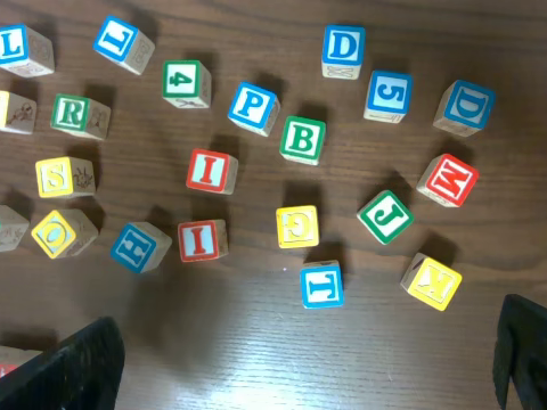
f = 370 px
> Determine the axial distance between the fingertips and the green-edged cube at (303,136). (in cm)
Around 20.3cm forward.
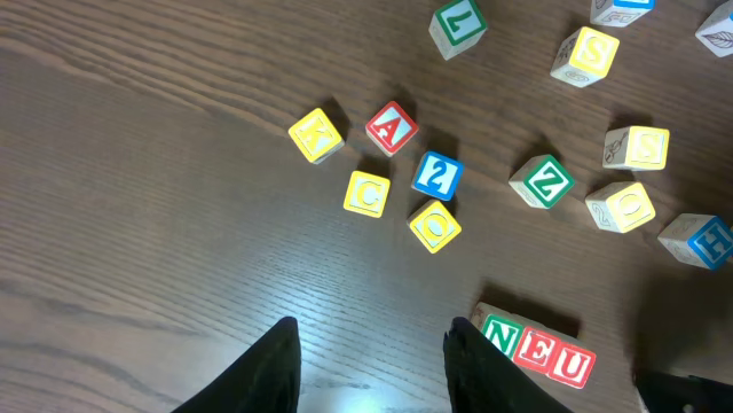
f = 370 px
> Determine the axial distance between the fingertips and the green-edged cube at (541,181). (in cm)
Around 18.6cm forward.
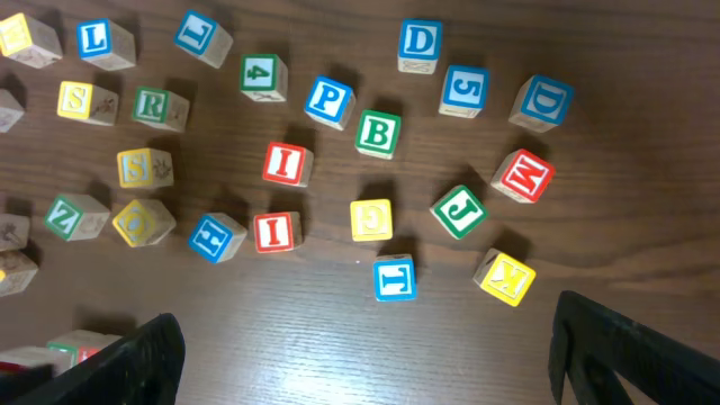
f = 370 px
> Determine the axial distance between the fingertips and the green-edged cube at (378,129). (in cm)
Around 20.3cm forward.
